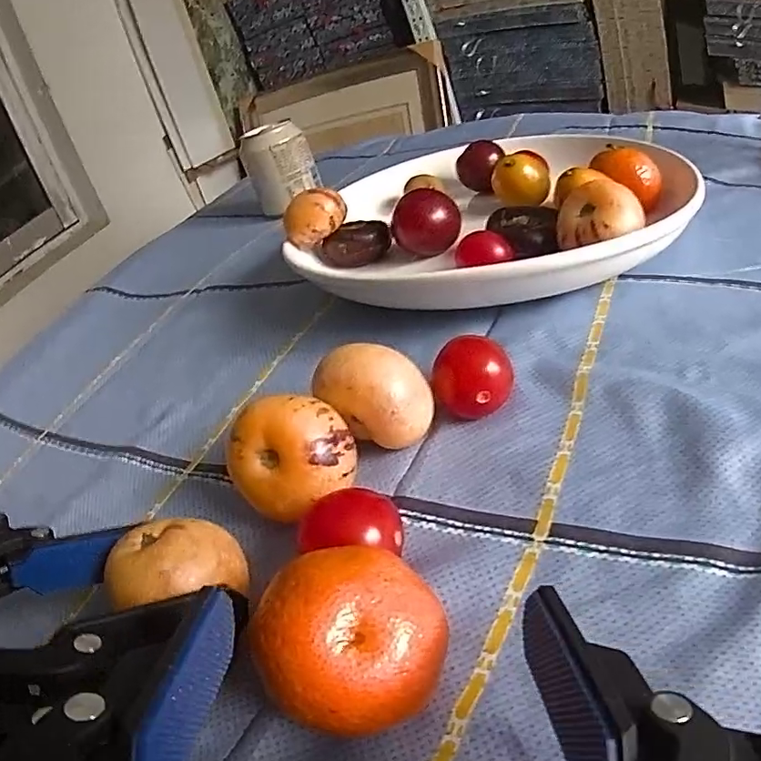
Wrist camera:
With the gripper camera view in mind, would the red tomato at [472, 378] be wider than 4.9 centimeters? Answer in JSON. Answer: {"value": false}
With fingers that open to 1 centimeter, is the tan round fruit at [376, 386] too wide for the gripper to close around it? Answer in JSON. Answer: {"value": true}
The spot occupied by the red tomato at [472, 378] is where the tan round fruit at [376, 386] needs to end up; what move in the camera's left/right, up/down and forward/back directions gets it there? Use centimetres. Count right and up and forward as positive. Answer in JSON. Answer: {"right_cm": 3, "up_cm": 0, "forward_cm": 1}
